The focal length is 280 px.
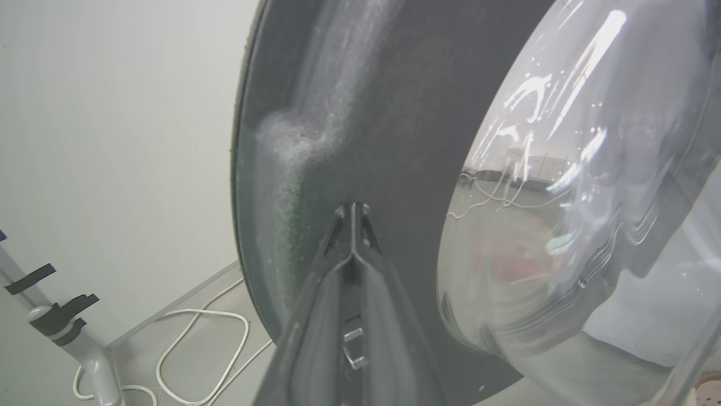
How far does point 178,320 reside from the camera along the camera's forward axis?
0.842 metres

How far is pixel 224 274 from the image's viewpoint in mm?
1000

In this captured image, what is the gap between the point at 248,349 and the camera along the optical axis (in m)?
0.705

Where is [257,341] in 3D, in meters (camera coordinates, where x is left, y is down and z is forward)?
(0.262, 0.381, 0.721)

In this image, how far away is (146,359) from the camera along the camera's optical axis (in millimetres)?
729

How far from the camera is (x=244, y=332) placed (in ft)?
2.483

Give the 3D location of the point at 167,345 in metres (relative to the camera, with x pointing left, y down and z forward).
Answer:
(0.531, 0.420, 0.760)

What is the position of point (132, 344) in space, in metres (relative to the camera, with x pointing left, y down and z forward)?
(0.649, 0.430, 0.775)

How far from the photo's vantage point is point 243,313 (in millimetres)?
824

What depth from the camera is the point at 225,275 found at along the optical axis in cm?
100.2

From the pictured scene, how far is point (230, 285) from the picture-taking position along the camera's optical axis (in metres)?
0.955

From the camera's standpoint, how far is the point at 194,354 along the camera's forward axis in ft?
2.356
